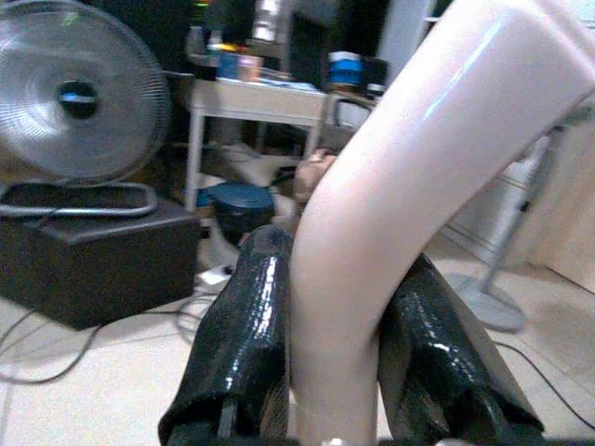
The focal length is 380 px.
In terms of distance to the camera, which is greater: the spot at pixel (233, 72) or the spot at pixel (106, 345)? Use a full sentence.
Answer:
For the spot at pixel (233, 72) versus the spot at pixel (106, 345), the deeper object is the spot at pixel (233, 72).
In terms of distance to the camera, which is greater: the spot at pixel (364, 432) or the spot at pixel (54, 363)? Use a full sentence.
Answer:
For the spot at pixel (364, 432) versus the spot at pixel (54, 363), the deeper object is the spot at pixel (54, 363).
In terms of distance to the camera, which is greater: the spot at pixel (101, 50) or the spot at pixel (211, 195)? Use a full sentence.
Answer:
For the spot at pixel (101, 50) versus the spot at pixel (211, 195), the deeper object is the spot at pixel (211, 195).
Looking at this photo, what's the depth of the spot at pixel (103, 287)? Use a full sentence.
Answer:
The depth at the spot at pixel (103, 287) is 0.928 metres.
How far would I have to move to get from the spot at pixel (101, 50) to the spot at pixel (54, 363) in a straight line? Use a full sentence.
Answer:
The spot at pixel (54, 363) lies at a distance from the spot at pixel (101, 50) of about 0.722 metres.
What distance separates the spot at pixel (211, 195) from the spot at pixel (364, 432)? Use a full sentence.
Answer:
The 3D distance between the spot at pixel (211, 195) and the spot at pixel (364, 432) comes to 1.152 metres.
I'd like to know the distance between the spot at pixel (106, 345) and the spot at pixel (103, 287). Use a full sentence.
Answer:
Taking depth into account, the spot at pixel (106, 345) and the spot at pixel (103, 287) are 0.139 metres apart.
